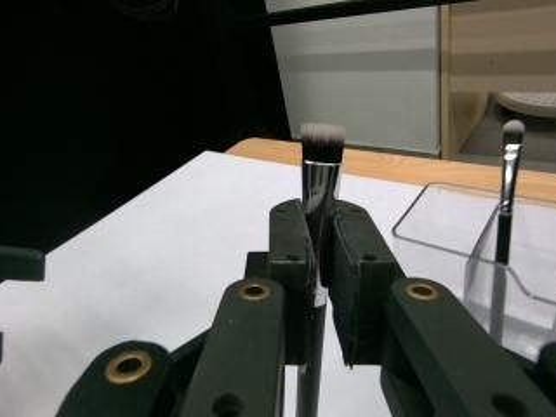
As seen in the photo, which lies farther from the camera: the surface at (478, 226) or the makeup brush near (320, 164)?

The surface at (478, 226) is farther.

Need depth of the surface at (6, 299) from the camera. (Unit: metres)

Approximately 0.425 m.

Which object lies further away from the lens, the surface at (325, 228) or the surface at (80, 124)?

The surface at (80, 124) is the farther one.

what depth is the surface at (80, 211) at
(Unit: metres)

That's 1.257 m.

distance from camera to the surface at (59, 398), in metres?

The surface at (59, 398) sits about 0.297 m away.

Let me know the depth of the surface at (303, 113). (Unit: metres)

Estimated at 1.820 m.

